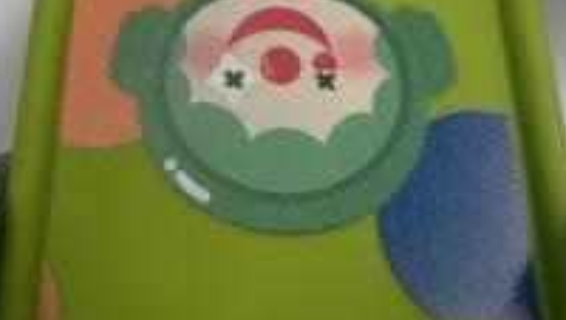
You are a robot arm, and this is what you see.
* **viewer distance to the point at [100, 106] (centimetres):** 8
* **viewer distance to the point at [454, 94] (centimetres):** 8
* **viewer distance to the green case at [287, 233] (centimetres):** 7
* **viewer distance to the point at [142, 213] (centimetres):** 7
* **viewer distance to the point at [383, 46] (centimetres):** 8
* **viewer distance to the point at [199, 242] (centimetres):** 7
